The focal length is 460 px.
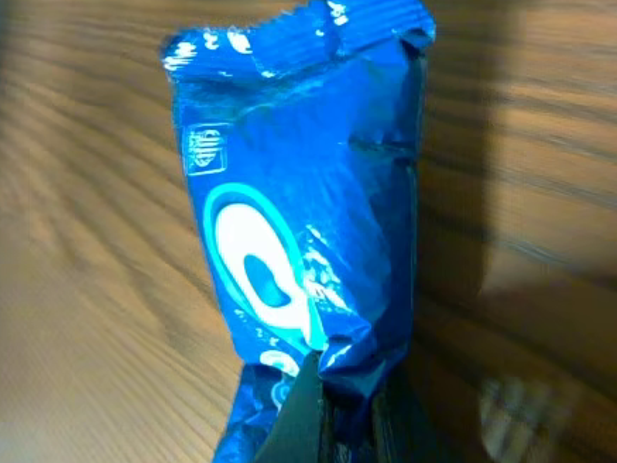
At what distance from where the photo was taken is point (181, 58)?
91mm

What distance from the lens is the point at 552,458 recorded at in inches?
2.98

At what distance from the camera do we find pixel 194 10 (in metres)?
0.159

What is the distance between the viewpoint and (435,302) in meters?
0.092

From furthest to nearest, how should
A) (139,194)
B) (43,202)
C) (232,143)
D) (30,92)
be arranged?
(30,92)
(43,202)
(139,194)
(232,143)

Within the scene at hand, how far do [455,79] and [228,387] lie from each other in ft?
0.331

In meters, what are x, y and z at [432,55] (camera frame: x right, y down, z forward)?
(0.027, -0.038, 0.096)

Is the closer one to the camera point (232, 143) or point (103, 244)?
point (232, 143)

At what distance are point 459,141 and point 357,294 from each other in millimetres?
41

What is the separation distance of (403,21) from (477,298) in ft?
0.170

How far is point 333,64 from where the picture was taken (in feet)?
0.248

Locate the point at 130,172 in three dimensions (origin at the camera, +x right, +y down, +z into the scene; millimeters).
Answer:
(-67, -22, 179)

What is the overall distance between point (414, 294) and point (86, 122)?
0.578 feet

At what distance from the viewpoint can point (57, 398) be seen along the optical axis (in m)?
0.207

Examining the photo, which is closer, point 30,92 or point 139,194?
point 139,194

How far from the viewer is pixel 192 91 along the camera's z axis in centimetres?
9.1

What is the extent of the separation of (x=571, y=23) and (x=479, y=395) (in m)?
0.071

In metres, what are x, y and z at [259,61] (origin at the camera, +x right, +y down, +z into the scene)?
(-0.009, -0.031, 0.083)

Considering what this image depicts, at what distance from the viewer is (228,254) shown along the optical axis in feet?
0.292

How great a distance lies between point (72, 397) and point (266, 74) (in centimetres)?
17.4

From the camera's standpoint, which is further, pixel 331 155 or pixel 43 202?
pixel 43 202

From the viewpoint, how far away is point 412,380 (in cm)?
9.4

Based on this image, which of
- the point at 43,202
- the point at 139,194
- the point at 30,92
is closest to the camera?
the point at 139,194
